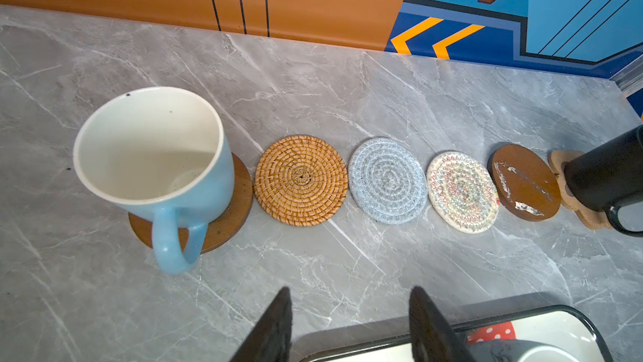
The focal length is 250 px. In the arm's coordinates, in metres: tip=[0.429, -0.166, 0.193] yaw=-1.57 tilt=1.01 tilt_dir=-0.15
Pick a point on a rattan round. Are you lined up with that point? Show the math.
Rattan round: pixel (300, 180)
Going straight down, the gripper lands at: (305, 312)
Error right in the picture ≈ -0.016 m
Error up in the picture ≈ 0.124 m
Picture right, in the arm's axes = (cos(yaw), sin(yaw)) = (cos(-1.57), sin(-1.57)) = (0.001, -1.000)
Picture up, in the arm's axes = (-sin(yaw), cos(yaw)) = (1.000, 0.001)
Move = error right · picture right + error up · picture up = -0.016 · (0.001, -1.000) + 0.124 · (1.000, 0.001) = (0.124, 0.016) m
Target = tip + move = (0.429, -0.166) + (0.124, 0.016) = (0.553, -0.150) m
Distance to move = √(0.124² + 0.016²) = 0.125 m
Lined up (within 0.02 m)? 0.125 ≥ 0.02, so no
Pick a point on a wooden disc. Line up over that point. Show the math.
Wooden disc: pixel (230, 217)
Going straight down, the gripper lands at: (305, 312)
Error right in the picture ≈ -0.081 m
Error up in the picture ≈ 0.078 m
Picture right, in the arm's axes = (cos(yaw), sin(yaw)) = (cos(-1.57), sin(-1.57)) = (0.001, -1.000)
Picture up, in the arm's axes = (-sin(yaw), cos(yaw)) = (1.000, 0.001)
Move = error right · picture right + error up · picture up = -0.081 · (0.001, -1.000) + 0.078 · (1.000, 0.001) = (0.078, 0.081) m
Target = tip + move = (0.429, -0.166) + (0.078, 0.081) = (0.507, -0.085) m
Distance to move = √(0.078² + 0.081²) = 0.112 m
Lined up before the move (within 0.02 m)? 0.112 ≥ 0.02, so no
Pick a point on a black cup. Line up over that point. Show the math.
Black cup: pixel (625, 167)
Going straight down, the gripper lands at: (305, 312)
Error right in the picture ≈ 0.379 m
Error up in the picture ≈ 0.144 m
Picture right, in the arm's axes = (cos(yaw), sin(yaw)) = (cos(-1.57), sin(-1.57)) = (0.001, -1.000)
Picture up, in the arm's axes = (-sin(yaw), cos(yaw)) = (1.000, 0.001)
Move = error right · picture right + error up · picture up = 0.379 · (0.001, -1.000) + 0.144 · (1.000, 0.001) = (0.144, -0.379) m
Target = tip + move = (0.429, -0.166) + (0.144, -0.379) = (0.573, -0.545) m
Distance to move = √(0.144² + (-0.379)²) = 0.405 m
Lined up before the move (within 0.02 m)? 0.405 ≥ 0.02, so no
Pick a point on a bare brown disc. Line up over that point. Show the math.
Bare brown disc: pixel (525, 182)
Going straight down, the gripper lands at: (305, 312)
Error right in the picture ≈ 0.295 m
Error up in the picture ≈ 0.147 m
Picture right, in the arm's axes = (cos(yaw), sin(yaw)) = (cos(-1.57), sin(-1.57)) = (0.001, -1.000)
Picture up, in the arm's axes = (-sin(yaw), cos(yaw)) = (1.000, 0.001)
Move = error right · picture right + error up · picture up = 0.295 · (0.001, -1.000) + 0.147 · (1.000, 0.001) = (0.147, -0.295) m
Target = tip + move = (0.429, -0.166) + (0.147, -0.295) = (0.576, -0.461) m
Distance to move = √(0.147² + (-0.295)²) = 0.330 m
Lined up before the move (within 0.02 m)? 0.330 ≥ 0.02, so no
